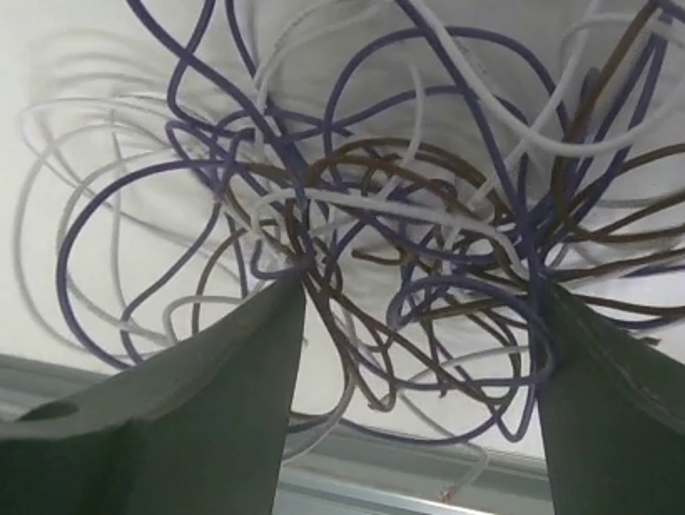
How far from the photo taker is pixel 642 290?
17.1cm

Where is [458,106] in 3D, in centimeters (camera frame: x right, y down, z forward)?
(2.8, -3.7, 15.3)

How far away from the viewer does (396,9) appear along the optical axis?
14.0 centimetres

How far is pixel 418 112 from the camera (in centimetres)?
15.7

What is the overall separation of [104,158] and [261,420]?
12.0cm

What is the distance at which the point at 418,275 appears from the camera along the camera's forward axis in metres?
0.190

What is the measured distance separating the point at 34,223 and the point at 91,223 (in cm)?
2.4

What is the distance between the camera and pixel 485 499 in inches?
9.99

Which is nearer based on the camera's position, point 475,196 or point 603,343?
point 603,343

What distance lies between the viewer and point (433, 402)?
22.7cm

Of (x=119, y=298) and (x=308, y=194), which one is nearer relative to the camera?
(x=308, y=194)

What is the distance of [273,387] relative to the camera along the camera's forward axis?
0.407ft

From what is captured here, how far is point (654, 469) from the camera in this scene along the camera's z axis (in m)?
0.068

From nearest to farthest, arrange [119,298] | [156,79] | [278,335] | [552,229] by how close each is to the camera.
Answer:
[278,335]
[552,229]
[156,79]
[119,298]

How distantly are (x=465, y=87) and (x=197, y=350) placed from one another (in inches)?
3.40

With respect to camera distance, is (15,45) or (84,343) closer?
(15,45)

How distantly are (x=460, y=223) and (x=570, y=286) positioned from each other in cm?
3.9

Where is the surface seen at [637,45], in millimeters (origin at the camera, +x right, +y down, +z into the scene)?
(62, -44, 127)

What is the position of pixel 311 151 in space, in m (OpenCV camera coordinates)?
(-0.008, -0.029, 0.175)

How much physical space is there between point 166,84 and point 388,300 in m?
0.088

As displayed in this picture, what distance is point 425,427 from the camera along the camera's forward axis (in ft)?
0.778

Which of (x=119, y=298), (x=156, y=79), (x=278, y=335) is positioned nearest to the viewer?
(x=278, y=335)

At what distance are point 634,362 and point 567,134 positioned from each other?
6.8cm
